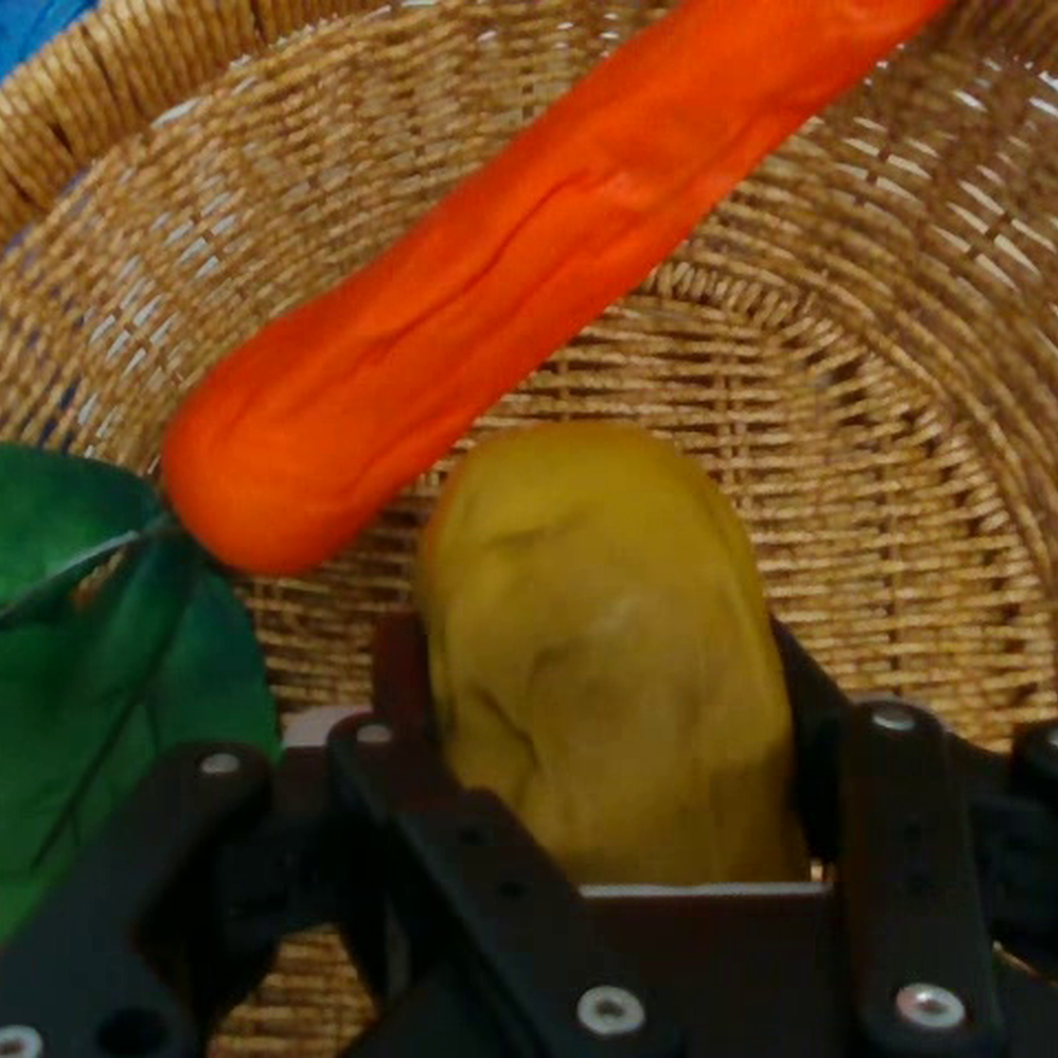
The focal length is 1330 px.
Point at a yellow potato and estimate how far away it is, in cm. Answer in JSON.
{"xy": [600, 653], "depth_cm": 15.6}
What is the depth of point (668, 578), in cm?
16.0
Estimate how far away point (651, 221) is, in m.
0.210
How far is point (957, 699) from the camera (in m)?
0.238
